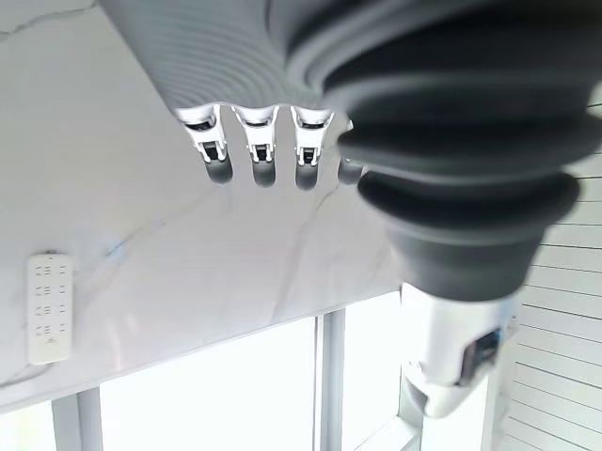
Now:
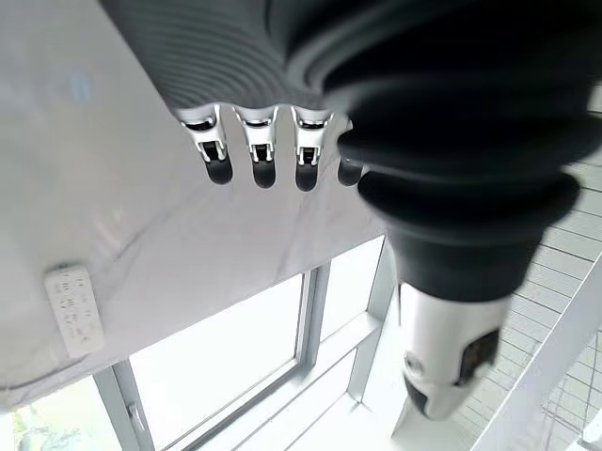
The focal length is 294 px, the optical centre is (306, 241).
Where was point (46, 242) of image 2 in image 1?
[41, 224]
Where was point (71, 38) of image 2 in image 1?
[103, 61]
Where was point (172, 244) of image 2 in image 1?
[164, 252]
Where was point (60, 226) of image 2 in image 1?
[58, 211]
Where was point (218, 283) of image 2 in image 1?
[209, 308]
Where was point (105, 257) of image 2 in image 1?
[94, 252]
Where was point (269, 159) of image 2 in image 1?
on the gripper
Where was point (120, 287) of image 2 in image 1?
[103, 290]
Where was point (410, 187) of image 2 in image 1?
on the gripper
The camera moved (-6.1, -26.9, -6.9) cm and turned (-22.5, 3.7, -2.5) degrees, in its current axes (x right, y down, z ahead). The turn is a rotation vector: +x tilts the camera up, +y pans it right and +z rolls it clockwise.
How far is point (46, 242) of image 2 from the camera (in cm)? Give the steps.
Match in image 1: (41, 224)
Lens distortion: small
Corrected for the turn = (41, 224) rotated by (22.5, -3.7, 2.5) degrees = (-28, 78)
Disparity in y = 78 − 242 = -164 px
Pixels from centre = 78 − 241 = -163 px
Depth = (focal length × move down − pixels from centre × move ahead) / disparity = (294 × (-26.9) − (-163) × (-6.9)) / (-164) = (-7908.6 − 1124.7) / (-164) = -9033.3 / (-164) = 55.1 cm
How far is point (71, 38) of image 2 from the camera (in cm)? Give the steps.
Match in image 1: (103, 61)
Lens distortion: small
Corrected for the turn = (103, 61) rotated by (22.5, -3.7, 2.5) degrees = (-20, -205)
Disparity in y = -205 − 38 = -243 px
Pixels from centre = -205 − 241 = -446 px
Depth = (focal length × move down − pixels from centre × move ahead) / disparity = (294 × (-26.9) − (-446) × (-6.9)) / (-243) = (-7908.6 − 3077.4) / (-243) = -10986 / (-243) = 45.2 cm
